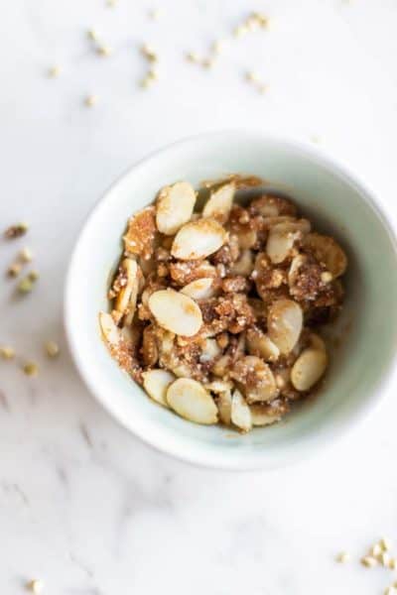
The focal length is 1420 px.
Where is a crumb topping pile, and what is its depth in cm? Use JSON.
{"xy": [222, 303], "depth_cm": 43.5}
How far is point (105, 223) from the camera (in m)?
0.423
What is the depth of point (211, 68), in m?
0.482
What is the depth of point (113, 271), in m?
0.437
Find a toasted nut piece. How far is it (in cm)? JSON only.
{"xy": [128, 288], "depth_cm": 43.3}
